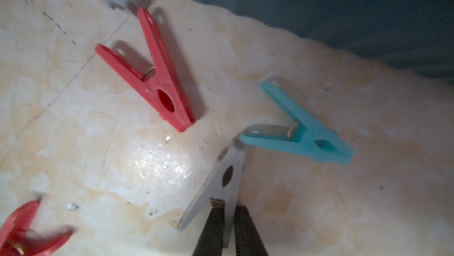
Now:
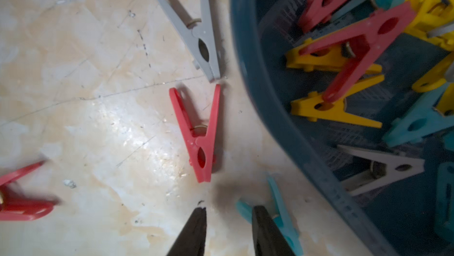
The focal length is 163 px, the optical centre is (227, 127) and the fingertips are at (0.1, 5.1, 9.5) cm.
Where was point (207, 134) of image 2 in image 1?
[157, 70]
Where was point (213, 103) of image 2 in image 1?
[143, 28]
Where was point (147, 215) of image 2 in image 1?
[157, 202]
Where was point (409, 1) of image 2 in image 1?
out of view
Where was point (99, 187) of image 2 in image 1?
[98, 196]
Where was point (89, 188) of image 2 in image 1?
[91, 202]
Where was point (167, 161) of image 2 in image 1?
[145, 133]
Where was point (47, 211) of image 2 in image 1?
[63, 241]
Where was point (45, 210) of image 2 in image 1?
[61, 242]
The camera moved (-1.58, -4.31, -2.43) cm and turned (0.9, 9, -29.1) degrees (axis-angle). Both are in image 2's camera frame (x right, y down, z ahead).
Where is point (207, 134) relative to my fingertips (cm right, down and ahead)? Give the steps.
In image 1: (157, 70)
Lens distortion: small
Without the rotation = (157, 70) rotated by (-0.9, -9, 29.1) degrees = (166, 34)
Disparity in y = 34 - 134 = -100 px
Pixels from centre = 34 - 127 = -93 px
Depth = (focal length * move down - pixels from centre * move ahead) / disparity = (163 * (-4.31) - (-93) * (-2.43)) / (-100) = (-702.53 - 225.99) / (-100) = -928.52 / (-100) = 9.3 cm
Right of the camera = (x - centre x) * depth / focal length = (207 - 227) * 9.3 / 163 = -1.1 cm
Down from the camera = (y - centre y) * depth / focal length = (134 - 127) * 9.3 / 163 = 0.4 cm
Offset = (right, down, depth) - fingertips = (-1.1, 0.4, 9.3) - (0.1, 5.1, 9.5) = (-1.2, -4.7, -0.2) cm
Would the fingertips close on that exact spot? no
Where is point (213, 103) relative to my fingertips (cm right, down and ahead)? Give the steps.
In image 1: (143, 28)
Lens distortion: small
Without the rotation = (143, 28) rotated by (-0.9, -9, 29.1) degrees = (175, -12)
Disparity in y = -12 - 103 = -115 px
Pixels from centre = -12 - 127 = -139 px
Depth = (focal length * move down - pixels from centre * move ahead) / disparity = (163 * (-4.31) - (-139) * (-2.43)) / (-115) = (-702.53 - 337.77) / (-115) = -1040.3 / (-115) = 9.0 cm
Right of the camera = (x - centre x) * depth / focal length = (213 - 227) * 9.0 / 163 = -0.8 cm
Down from the camera = (y - centre y) * depth / focal length = (103 - 127) * 9.0 / 163 = -1.3 cm
Offset = (right, down, depth) - fingertips = (-0.8, -1.3, 9.0) - (0.1, 5.1, 9.5) = (-0.9, -6.4, -0.5) cm
Would the fingertips close on that exact spot? no
